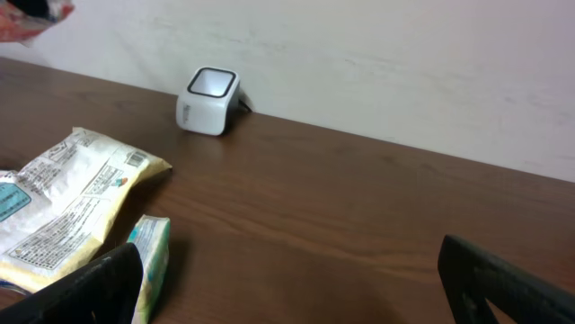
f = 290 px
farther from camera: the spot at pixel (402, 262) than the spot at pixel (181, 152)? no
